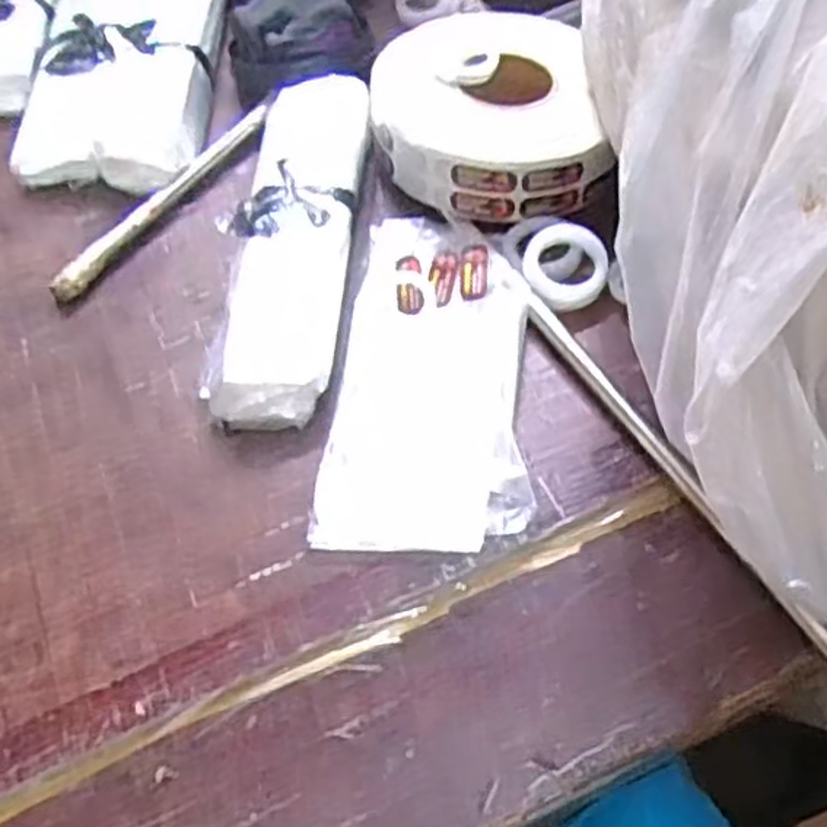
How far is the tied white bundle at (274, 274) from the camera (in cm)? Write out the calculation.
Edge pixels: (329, 76), (254, 430)
Physical span: about 25.6 cm
Span in pixels = sqrt((329 - 254)^2 + (430 - 76)^2) = 362 px
Focal length: about 880 px
Depth = focal length * physical span / span in pixels = 880 * 25.6 / 362 = 62.2 cm
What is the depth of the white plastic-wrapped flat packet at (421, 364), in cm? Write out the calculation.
Edge pixels: (421, 218), (421, 553)
Physical span: about 21.7 cm
Span in pixels = 553 - 218 = 335 px
Depth = focal length * physical span / span in pixels = 880 * 21.7 / 335 = 57.0 cm
